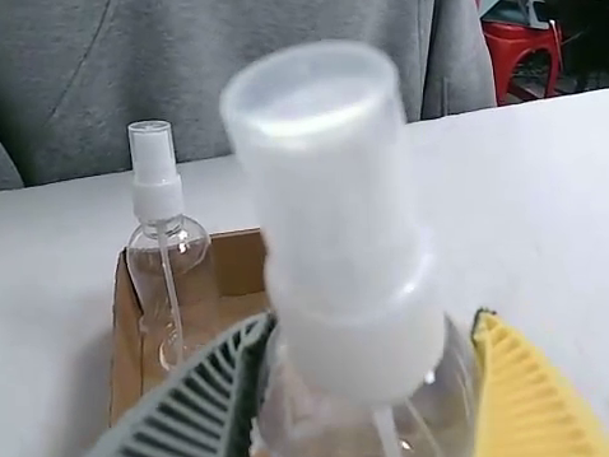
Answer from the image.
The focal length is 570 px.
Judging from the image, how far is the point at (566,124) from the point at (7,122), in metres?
0.491 m.
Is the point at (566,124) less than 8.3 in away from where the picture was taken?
No.
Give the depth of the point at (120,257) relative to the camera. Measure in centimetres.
35.8 cm.
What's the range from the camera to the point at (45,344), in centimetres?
37.2 cm.
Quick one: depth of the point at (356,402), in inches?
3.9 in.
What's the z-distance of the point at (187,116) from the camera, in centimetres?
52.4 cm.
